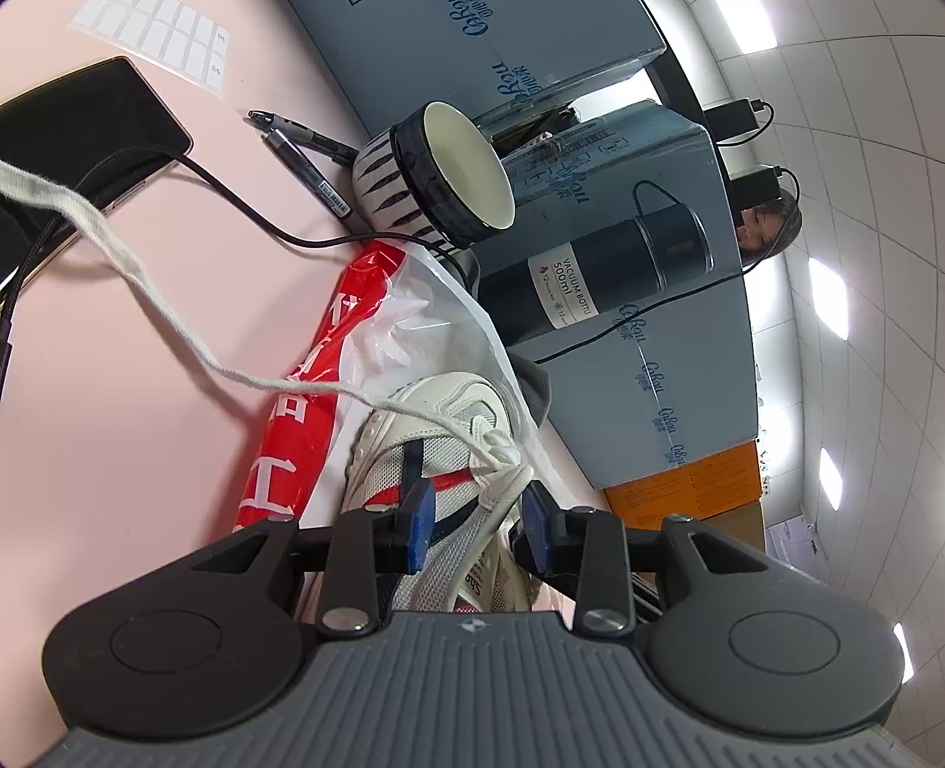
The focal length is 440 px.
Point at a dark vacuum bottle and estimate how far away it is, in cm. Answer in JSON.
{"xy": [631, 260], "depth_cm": 32.0}
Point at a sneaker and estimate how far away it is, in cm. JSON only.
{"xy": [484, 518], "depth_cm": 16.4}
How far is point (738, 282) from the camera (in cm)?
40.5
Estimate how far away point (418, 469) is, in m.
0.19
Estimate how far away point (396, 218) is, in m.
0.28
